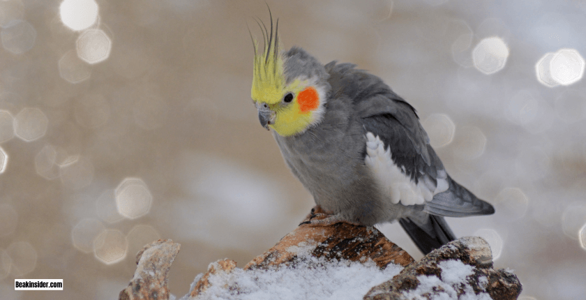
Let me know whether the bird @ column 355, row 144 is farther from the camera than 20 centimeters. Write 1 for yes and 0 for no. 1
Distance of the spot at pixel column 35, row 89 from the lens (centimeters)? 43 centimeters.
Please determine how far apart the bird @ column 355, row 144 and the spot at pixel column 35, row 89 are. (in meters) 0.27 meters.
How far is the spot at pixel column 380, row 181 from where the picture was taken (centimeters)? 30 centimeters.
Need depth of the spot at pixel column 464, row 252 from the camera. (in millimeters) 245 millimeters.
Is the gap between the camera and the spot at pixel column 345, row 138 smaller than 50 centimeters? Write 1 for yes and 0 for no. 1
